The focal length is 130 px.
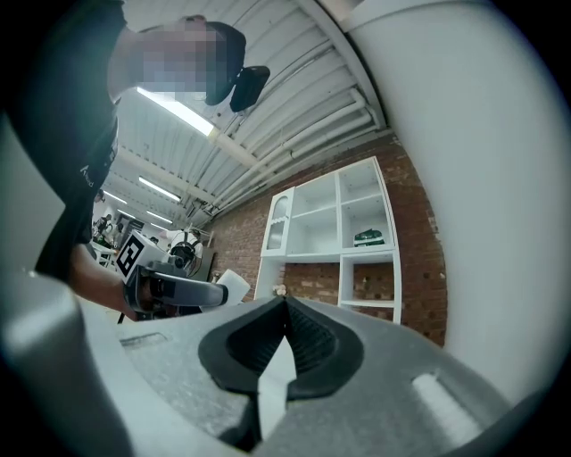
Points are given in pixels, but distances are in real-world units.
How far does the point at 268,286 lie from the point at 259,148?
211.9cm

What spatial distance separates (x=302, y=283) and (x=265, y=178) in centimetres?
172.5

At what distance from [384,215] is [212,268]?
3.164 metres

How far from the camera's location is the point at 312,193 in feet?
4.224

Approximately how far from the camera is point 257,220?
2.204m

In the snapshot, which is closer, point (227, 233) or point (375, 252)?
point (375, 252)

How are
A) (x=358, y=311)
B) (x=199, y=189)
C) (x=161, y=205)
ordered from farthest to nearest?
(x=161, y=205), (x=199, y=189), (x=358, y=311)

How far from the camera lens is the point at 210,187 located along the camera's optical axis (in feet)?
10.664

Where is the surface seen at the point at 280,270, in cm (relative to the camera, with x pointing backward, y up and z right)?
(-143.4, -48.4, -5.3)

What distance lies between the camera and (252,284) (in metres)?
1.666

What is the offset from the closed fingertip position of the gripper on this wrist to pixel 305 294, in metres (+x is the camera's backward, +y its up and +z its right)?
(-1.021, -0.560, 0.188)

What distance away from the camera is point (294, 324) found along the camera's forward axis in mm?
88

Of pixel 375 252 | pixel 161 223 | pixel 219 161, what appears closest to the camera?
pixel 375 252

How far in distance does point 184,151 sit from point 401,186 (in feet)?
11.489

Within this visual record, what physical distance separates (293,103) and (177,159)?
272.0 cm

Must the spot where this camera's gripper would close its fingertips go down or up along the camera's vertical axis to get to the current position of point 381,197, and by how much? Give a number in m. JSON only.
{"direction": "up", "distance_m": 0.231}

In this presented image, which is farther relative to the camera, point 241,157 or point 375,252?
point 241,157

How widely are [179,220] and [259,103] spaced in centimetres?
598.5

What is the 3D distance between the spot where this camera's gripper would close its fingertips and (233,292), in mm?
77

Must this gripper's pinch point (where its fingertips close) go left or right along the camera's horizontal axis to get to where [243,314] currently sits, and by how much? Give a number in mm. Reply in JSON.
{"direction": "left", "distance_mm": 19}

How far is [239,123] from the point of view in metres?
1.691

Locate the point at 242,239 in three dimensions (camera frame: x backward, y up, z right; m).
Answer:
(-2.302, -0.227, -0.759)

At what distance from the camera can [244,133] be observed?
72.02 inches

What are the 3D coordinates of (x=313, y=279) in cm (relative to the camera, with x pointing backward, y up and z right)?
(-113.6, -47.1, 25.0)

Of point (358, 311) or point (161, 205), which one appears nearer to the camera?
point (358, 311)

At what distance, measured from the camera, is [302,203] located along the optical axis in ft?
4.298

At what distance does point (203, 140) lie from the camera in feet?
6.426
